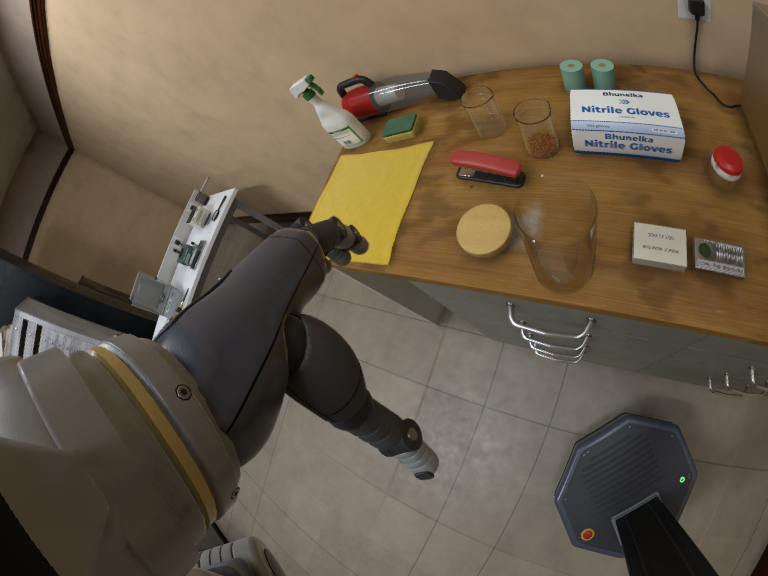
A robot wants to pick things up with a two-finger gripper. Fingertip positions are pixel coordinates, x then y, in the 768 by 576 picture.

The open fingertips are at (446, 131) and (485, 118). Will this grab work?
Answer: No

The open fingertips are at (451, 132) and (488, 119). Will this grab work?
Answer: No

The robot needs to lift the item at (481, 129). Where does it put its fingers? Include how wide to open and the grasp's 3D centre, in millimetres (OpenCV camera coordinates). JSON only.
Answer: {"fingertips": [[468, 121], [501, 106]], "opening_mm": 78, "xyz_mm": [204, -351, 532]}

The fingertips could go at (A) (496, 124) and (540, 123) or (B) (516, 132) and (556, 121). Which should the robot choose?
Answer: B

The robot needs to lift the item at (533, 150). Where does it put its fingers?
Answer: [[512, 131], [559, 132]]

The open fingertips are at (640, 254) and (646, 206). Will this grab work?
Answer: No

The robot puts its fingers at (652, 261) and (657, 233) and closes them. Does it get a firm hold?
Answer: No

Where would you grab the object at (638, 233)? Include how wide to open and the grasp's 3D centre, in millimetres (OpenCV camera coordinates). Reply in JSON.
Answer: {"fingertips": [[657, 223], [664, 276]], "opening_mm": 89, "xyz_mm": [416, -59, 330]}

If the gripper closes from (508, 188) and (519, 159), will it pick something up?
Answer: No

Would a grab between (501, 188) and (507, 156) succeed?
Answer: Yes

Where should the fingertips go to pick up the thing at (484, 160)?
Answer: [[484, 186], [494, 153]]

